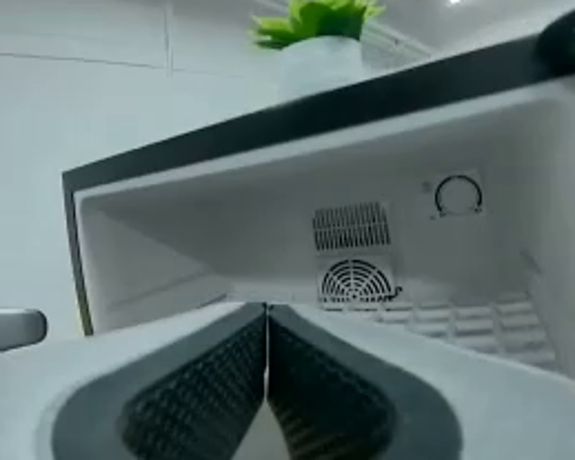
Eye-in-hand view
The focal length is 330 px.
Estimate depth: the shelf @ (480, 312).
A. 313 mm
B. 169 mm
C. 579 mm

A

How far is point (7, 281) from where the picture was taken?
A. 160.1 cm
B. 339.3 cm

A

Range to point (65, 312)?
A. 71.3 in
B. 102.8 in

A

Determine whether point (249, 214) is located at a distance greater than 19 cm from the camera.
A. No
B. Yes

B

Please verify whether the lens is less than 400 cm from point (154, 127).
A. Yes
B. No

A

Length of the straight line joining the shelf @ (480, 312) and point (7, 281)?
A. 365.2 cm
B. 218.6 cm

B

